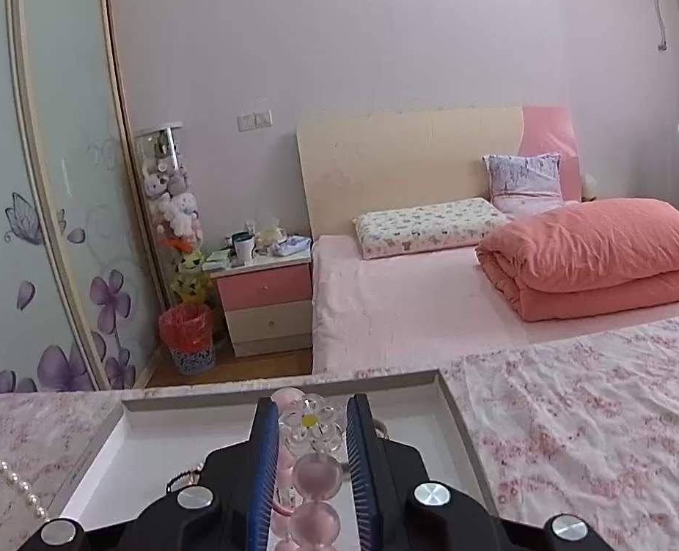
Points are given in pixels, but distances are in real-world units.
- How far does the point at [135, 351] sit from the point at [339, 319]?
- approximately 1.14 metres
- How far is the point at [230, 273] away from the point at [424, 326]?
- approximately 1.07 metres
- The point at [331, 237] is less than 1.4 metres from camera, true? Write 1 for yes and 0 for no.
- 0
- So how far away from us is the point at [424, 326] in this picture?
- approximately 1.24 metres
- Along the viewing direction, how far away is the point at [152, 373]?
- approximately 2.06 metres
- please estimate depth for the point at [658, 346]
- approximately 0.43 metres
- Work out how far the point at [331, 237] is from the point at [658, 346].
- approximately 1.85 metres
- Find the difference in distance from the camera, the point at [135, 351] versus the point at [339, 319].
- approximately 0.59 metres
